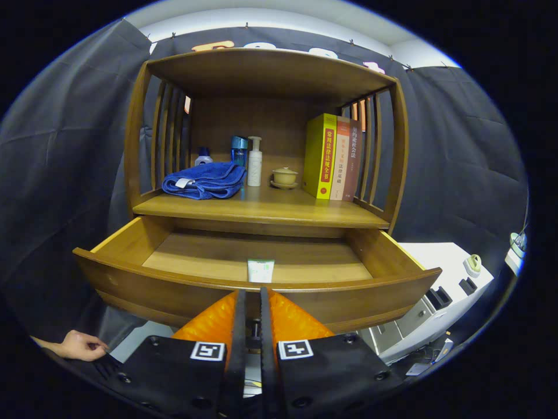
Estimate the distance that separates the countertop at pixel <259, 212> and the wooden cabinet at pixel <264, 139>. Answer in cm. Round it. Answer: 39
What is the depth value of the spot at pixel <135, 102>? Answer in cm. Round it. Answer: 24
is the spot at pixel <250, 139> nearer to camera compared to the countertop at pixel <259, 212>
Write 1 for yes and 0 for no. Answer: 0
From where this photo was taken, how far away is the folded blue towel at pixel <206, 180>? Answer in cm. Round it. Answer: 41
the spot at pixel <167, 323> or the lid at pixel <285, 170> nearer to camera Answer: spot at pixel <167, 323>
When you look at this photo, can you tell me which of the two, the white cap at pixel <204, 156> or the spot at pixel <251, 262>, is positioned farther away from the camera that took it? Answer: white cap at pixel <204, 156>
